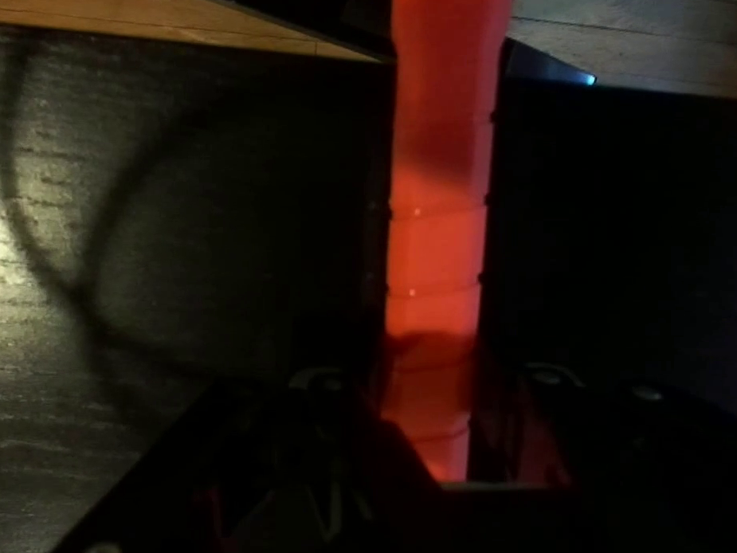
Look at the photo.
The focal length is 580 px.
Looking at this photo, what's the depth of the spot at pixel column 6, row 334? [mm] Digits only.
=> 153
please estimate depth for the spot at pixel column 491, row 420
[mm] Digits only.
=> 161
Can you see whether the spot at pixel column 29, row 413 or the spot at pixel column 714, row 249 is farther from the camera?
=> spot at pixel column 714, row 249
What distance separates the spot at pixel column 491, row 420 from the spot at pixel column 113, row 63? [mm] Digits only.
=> 137
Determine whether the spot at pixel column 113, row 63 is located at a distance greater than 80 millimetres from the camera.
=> yes
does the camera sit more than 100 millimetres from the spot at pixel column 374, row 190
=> yes
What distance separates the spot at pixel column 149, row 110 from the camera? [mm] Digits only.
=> 150
